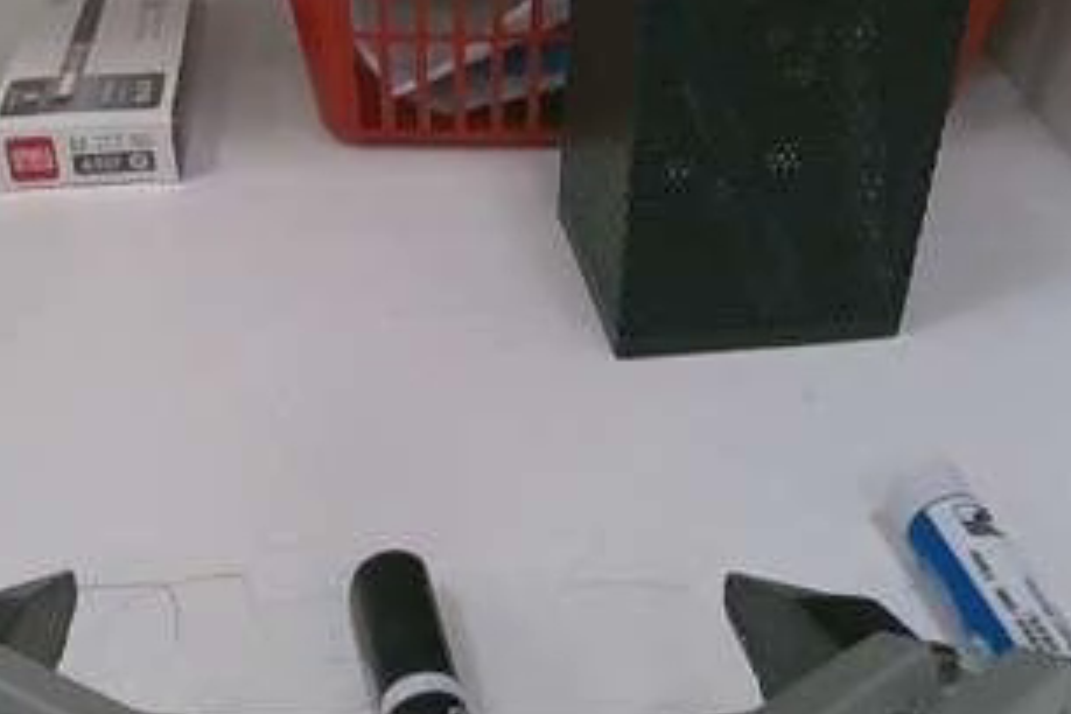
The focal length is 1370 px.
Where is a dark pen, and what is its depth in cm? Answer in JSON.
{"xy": [404, 649], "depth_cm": 24.3}
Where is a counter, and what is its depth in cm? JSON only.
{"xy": [110, 379], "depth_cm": 33.7}
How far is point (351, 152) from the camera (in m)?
0.428
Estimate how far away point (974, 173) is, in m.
0.398
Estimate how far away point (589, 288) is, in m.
0.355
